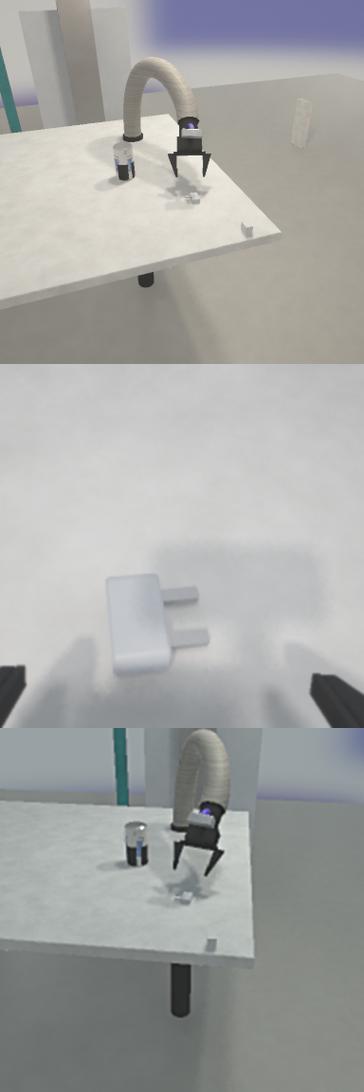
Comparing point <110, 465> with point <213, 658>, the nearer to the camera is point <213, 658>.
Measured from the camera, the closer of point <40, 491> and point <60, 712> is point <60, 712>.
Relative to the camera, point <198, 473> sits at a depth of 25.6 cm.
